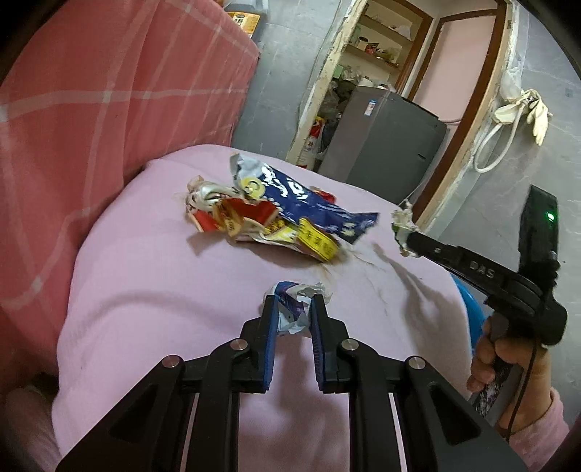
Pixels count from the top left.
The range from the camera to the surface at (294, 315) is 12cm.
A string stretched from the surface at (294, 315) to the surface at (386, 198) would measure 136cm.
Between the surface at (414, 165) and the surface at (258, 240), the object deeper in the scene is the surface at (414, 165).
Depth-wise, the surface at (323, 107) exceeds the surface at (271, 133) by 76cm.
